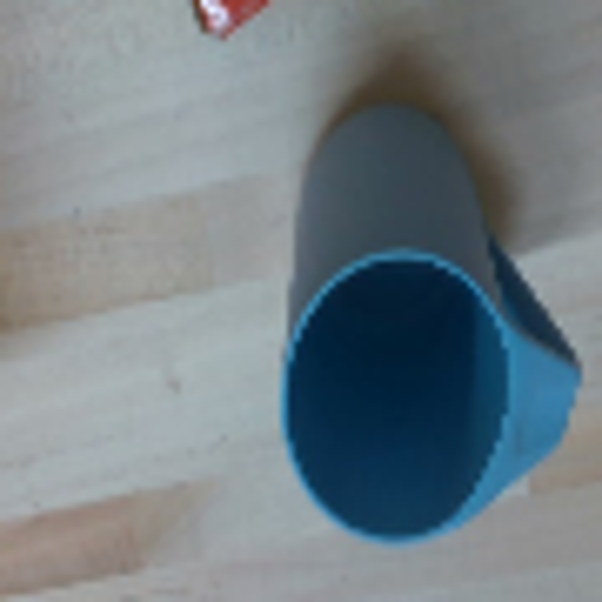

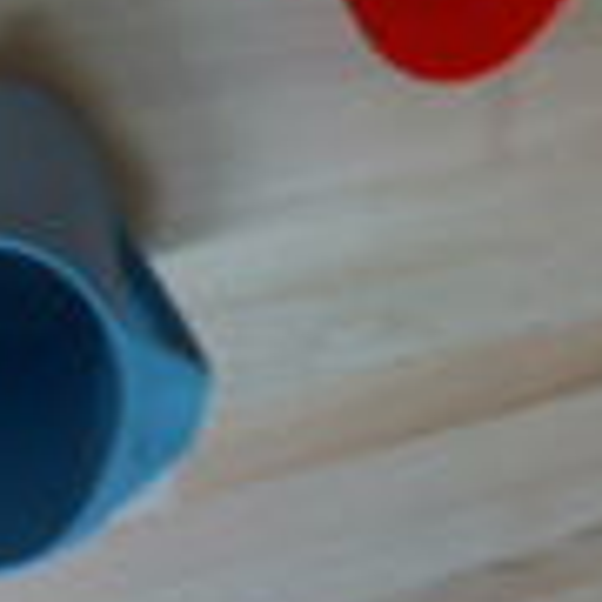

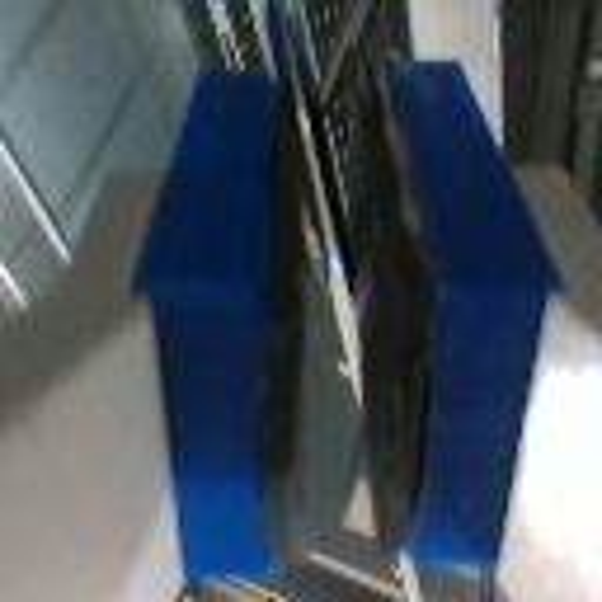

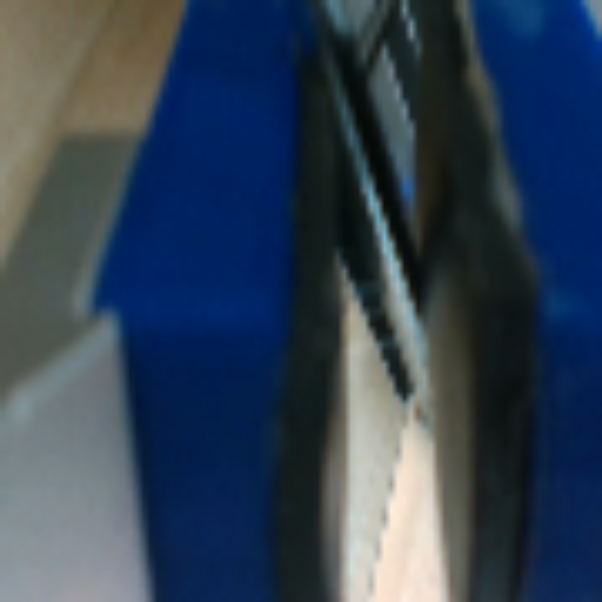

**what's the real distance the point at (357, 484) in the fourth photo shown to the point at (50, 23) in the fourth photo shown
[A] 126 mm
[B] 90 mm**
A

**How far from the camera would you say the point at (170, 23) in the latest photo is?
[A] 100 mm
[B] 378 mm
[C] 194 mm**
C

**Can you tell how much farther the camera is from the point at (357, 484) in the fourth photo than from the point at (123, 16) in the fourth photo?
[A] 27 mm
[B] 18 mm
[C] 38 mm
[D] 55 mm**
D

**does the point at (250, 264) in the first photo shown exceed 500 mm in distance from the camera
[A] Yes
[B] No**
B

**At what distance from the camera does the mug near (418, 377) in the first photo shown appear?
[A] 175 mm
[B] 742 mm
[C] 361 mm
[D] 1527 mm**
C

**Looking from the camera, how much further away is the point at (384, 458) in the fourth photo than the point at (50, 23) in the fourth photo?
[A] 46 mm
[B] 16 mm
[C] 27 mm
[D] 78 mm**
D

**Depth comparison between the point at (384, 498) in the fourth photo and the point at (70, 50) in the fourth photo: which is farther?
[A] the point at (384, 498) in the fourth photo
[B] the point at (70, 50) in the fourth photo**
A

